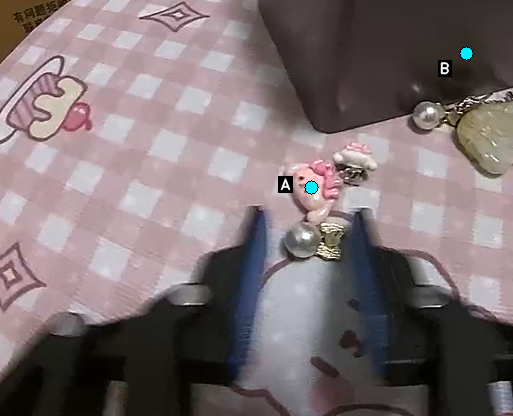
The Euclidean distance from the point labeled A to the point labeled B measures 7.7 cm.
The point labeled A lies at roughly 13.8 cm from the camera.
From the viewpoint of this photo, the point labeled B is 12.8 cm away.
